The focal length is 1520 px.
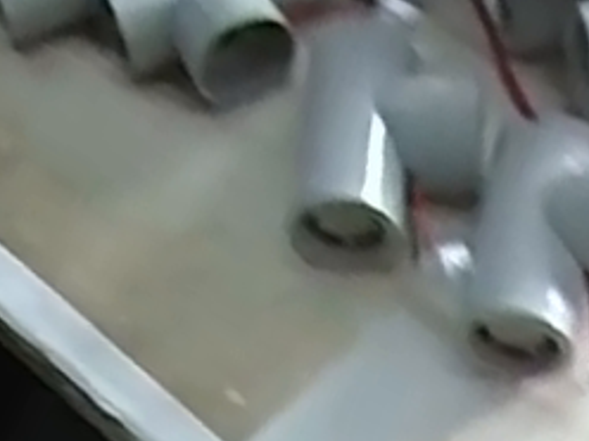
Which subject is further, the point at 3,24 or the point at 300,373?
the point at 3,24

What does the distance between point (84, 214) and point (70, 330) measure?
0.157 feet

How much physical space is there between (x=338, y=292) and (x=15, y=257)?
99mm

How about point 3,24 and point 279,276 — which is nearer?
point 279,276

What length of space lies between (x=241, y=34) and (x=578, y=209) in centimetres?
13.9

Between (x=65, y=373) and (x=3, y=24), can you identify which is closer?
(x=65, y=373)

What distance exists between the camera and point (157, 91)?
513mm

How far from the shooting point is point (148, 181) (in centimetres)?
48.5

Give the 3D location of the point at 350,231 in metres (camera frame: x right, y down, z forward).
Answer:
(0.016, 0.003, 0.443)

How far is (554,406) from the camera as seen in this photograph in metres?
0.415

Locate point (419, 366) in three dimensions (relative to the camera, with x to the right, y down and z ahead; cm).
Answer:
(3.4, 4.0, 41.8)

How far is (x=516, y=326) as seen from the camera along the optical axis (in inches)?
16.05

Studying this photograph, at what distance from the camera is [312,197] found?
437 millimetres

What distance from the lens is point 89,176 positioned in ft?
1.606

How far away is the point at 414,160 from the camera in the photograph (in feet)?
1.488

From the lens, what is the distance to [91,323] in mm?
444

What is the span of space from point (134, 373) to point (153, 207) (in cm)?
6.3

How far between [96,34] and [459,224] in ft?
0.526

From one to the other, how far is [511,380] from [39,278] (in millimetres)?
144

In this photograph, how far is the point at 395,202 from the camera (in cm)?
44.3

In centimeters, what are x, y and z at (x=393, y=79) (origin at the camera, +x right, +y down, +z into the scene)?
(3.0, -4.2, 46.0)
